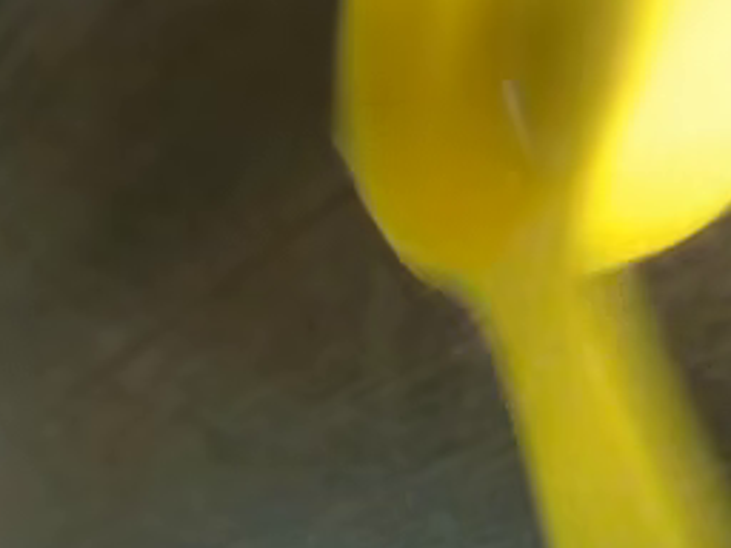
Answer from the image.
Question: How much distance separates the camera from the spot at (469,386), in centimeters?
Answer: Roughly 15.1 cm.

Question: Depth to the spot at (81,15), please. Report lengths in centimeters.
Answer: Roughly 18.5 cm.

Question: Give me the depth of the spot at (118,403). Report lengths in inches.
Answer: Roughly 7.6 in.

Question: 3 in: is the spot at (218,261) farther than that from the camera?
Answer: Yep.

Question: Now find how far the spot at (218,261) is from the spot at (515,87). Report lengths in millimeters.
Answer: Roughly 66 mm.

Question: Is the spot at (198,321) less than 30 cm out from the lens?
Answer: Yep.

